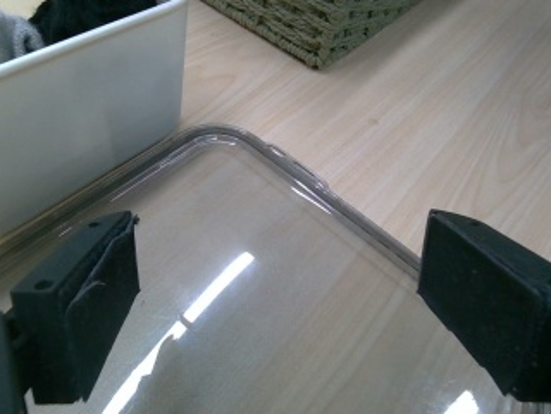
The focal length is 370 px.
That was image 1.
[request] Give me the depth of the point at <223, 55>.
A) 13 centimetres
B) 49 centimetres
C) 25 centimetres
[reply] C
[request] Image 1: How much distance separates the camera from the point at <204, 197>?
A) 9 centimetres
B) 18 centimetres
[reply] B
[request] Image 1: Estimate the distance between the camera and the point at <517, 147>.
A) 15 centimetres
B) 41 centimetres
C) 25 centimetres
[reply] C
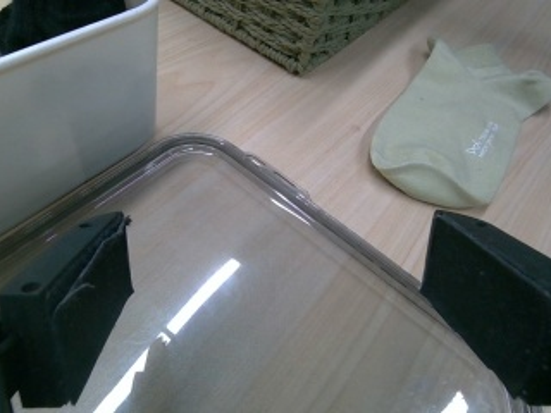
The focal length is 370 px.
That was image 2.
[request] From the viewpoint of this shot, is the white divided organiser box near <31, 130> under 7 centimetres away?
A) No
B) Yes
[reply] A
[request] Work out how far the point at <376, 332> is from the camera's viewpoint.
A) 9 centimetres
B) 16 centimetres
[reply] B
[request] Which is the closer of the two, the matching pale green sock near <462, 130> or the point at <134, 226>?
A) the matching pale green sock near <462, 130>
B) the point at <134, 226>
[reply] B
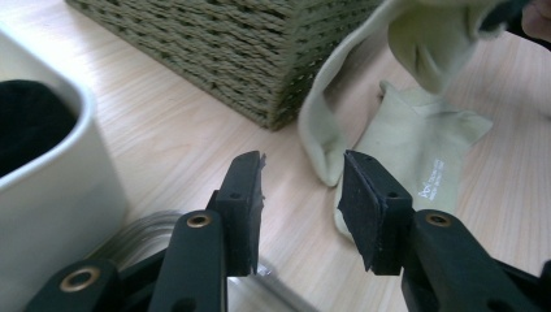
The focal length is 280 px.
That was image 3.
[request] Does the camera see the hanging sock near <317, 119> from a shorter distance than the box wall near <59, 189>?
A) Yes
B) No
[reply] B
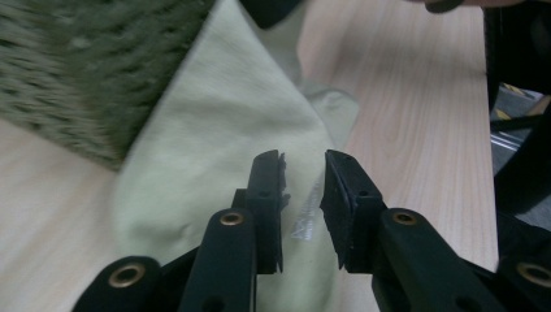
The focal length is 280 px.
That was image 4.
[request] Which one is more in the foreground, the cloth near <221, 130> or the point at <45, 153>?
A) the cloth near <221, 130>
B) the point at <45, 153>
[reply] A
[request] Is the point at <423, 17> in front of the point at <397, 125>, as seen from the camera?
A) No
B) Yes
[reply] A
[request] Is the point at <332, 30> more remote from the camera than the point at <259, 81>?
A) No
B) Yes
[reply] B
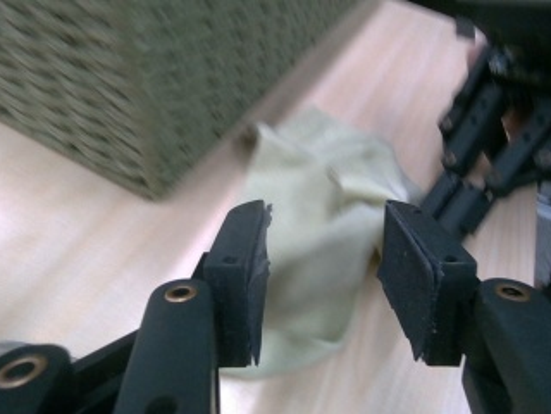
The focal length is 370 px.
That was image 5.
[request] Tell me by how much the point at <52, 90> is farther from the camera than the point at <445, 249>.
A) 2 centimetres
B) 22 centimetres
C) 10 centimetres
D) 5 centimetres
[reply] C
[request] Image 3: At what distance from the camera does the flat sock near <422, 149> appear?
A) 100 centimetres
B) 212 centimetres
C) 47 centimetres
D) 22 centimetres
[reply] D
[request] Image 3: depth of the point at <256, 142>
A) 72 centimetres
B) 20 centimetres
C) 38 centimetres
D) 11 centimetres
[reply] B
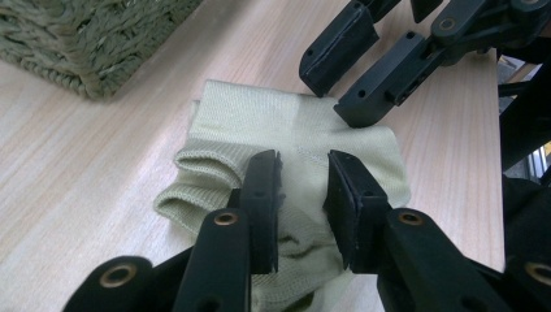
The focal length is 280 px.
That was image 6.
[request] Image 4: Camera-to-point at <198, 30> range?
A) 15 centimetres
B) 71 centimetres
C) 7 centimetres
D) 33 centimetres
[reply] A
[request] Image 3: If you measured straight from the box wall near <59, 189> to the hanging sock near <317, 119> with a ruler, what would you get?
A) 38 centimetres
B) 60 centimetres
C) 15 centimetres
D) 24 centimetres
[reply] C
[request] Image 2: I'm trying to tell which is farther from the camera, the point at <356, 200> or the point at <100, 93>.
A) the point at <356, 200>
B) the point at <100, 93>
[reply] A
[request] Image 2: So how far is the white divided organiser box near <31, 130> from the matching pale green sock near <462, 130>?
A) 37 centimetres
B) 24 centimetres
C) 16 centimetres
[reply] B
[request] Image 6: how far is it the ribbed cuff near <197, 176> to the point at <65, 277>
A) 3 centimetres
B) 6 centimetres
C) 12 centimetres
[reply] B
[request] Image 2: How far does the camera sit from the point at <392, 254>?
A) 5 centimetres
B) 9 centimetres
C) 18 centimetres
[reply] C
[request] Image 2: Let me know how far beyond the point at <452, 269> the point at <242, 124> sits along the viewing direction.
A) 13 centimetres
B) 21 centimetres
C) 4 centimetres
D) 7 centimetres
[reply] A
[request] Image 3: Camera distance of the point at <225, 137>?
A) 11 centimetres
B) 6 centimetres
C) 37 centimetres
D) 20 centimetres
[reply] D
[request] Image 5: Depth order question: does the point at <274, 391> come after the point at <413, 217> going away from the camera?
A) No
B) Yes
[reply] B
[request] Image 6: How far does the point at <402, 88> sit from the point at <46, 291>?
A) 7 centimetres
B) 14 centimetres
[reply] B
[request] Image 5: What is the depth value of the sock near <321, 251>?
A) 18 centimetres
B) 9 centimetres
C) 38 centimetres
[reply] A
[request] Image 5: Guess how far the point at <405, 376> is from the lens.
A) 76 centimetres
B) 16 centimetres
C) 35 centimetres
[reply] B
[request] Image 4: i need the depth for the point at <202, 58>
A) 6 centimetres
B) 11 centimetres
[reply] B
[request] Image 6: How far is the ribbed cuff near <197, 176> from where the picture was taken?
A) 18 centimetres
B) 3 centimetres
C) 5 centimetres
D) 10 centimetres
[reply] D
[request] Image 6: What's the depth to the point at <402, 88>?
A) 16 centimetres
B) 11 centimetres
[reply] B
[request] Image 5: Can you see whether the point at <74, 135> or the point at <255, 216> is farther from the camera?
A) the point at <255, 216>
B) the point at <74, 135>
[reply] B
